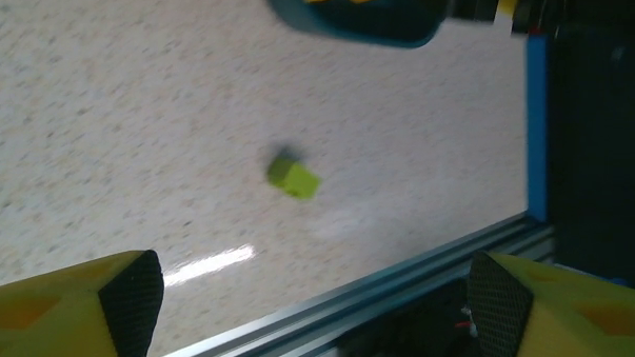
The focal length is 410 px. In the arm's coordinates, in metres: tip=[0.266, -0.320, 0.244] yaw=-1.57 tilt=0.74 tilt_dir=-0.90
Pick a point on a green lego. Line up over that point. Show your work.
Green lego: pixel (286, 173)
Where the gripper would land: (120, 160)
Error right in the image ≈ 0.118 m
Error up in the image ≈ -0.015 m
Image right, in the arm's axes = (cos(yaw), sin(yaw)) = (cos(-1.57), sin(-1.57)) = (0.001, -1.000)
Image up, in the arm's axes = (-sin(yaw), cos(yaw)) = (1.000, 0.001)
Move = error right × image right + error up × image up = 0.118 × (0.001, -1.000) + (-0.015) × (1.000, 0.001) = (-0.015, -0.118) m
New position = tip + move = (0.266, -0.320) + (-0.015, -0.118) = (0.251, -0.438) m
Distance to move = √((-0.015)² + (-0.118)²) = 0.119 m
Lined up to begin with (within 0.02 m)? 0.119 ≥ 0.02, so no
